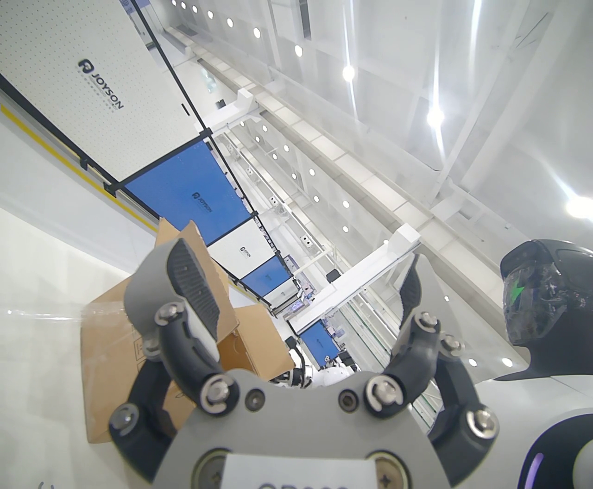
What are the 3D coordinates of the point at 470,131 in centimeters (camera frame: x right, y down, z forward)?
(321.0, -216.9, 405.2)

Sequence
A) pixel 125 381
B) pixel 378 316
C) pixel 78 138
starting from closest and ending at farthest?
pixel 125 381 < pixel 78 138 < pixel 378 316

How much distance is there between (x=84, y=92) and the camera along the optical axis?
1542mm

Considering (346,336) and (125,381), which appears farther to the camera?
(346,336)

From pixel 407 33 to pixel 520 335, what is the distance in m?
5.591

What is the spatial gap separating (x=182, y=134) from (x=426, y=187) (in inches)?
220.65

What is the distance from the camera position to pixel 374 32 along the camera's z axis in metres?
4.248

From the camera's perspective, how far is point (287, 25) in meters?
5.452

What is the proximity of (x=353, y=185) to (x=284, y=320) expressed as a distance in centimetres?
464.4

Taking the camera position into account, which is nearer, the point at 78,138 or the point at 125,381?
the point at 125,381

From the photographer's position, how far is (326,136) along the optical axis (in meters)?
6.968

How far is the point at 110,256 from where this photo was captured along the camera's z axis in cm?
159.9

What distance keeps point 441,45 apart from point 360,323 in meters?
7.449

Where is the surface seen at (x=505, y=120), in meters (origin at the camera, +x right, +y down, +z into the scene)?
(3.463, -2.129, 3.499)

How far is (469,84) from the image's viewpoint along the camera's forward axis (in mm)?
3669

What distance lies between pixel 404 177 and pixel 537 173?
279.3 cm

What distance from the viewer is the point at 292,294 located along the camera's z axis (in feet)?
20.859

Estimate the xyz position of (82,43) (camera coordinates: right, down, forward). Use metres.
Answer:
(-1.538, -1.400, 1.346)

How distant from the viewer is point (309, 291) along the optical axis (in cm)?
697.9

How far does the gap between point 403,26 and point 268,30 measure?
13.950 feet

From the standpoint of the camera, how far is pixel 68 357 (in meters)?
0.324

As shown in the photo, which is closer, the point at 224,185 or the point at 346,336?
the point at 224,185

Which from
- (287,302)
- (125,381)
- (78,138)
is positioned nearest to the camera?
(125,381)
